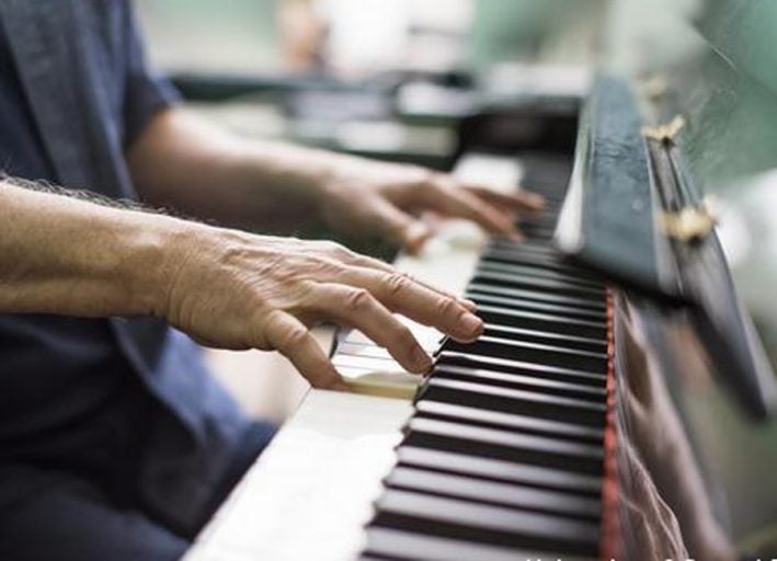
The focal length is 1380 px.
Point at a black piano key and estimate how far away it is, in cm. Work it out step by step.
Pixel: (483, 523)
Endpoints: (376, 507), (597, 540)
Apparent span = √((597 - 376)² + (540 - 507)²) = 223 px
Physical span ≈ 9.3 cm
Depth = focal length · physical span / apparent span = 1380 · 9.3 / 223 = 57.6 cm
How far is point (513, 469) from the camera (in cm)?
60.2
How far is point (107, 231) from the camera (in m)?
0.678
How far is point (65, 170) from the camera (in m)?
0.839
